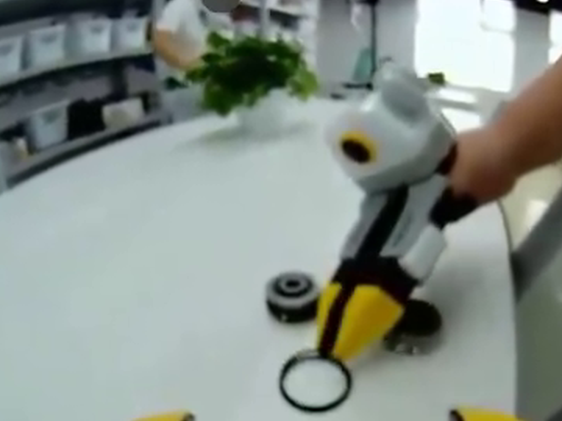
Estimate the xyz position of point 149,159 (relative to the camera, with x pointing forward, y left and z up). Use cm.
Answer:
(75.7, 31.9, 13.0)

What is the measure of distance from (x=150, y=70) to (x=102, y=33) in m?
0.82

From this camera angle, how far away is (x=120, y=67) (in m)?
2.32

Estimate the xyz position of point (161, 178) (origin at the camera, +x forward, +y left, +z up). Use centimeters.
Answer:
(59.6, 22.4, 6.5)

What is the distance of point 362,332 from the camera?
180mm

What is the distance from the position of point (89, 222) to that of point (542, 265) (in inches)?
23.07

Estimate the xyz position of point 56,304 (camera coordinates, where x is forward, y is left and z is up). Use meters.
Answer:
(0.266, 0.226, -0.082)

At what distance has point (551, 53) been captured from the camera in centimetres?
320.4

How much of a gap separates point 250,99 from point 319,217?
53.1 centimetres

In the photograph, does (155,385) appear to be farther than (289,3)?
No

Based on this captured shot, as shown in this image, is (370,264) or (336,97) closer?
(370,264)

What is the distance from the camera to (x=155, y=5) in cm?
200.0

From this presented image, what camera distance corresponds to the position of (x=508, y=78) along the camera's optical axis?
3672 mm

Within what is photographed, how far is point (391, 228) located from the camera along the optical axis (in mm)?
231

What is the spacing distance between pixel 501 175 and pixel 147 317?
0.30 m

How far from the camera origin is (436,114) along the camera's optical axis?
0.20m

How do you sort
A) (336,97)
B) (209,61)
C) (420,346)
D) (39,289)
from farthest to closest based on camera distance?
(336,97), (209,61), (39,289), (420,346)

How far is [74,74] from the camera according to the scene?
2.00 meters

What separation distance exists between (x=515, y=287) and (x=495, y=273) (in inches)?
2.13

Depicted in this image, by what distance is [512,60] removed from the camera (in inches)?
139.89

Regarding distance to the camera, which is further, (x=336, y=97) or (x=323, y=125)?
(x=336, y=97)

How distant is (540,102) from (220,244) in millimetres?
336

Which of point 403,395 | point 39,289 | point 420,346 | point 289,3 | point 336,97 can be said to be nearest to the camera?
point 403,395
